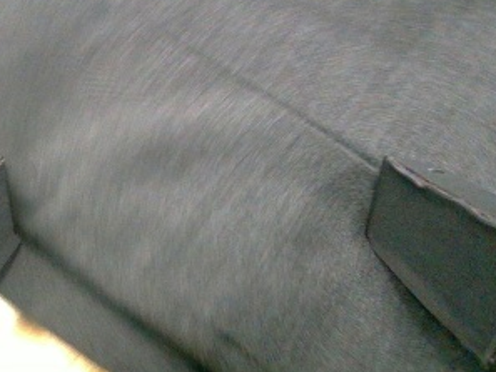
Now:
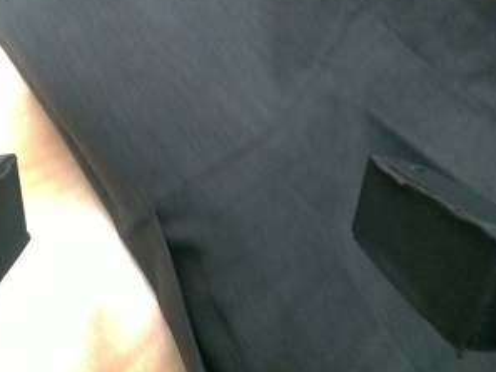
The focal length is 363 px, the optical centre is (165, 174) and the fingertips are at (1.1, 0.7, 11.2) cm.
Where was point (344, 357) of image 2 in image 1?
[225, 347]
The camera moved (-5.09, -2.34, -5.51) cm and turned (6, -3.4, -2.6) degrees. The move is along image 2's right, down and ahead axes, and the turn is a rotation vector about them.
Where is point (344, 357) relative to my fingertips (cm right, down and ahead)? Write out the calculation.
In image 1: (225, 347)
Lens distortion: small
With the camera's turn undone = (225, 347) rotated by (-6, 3.4, 2.6) degrees = (242, 402)
Shift in x = 242 − 344 = -102 px
Pixels from centre = 242 − 165 = 77 px
Depth = (focal length × move right − pixels from centre × move ahead) ÷ shift = (363 × (-5.09) − 77 × (-5.51)) ÷ (-102) = (-1847.67 − (-424.27)) ÷ (-102) = -1423.4 ÷ (-102) = 14.0 cm
Right of the camera ≈ 7.0 cm
Down from the camera ≈ 7.2 cm
From the fingertips = (right, down, depth) − fingertips = (7.0, 7.2, 14.0) − (1.1, 0.7, 11.2) = (5.9, 6.5, 2.8) cm
Would closing now pinch that exact spot? no
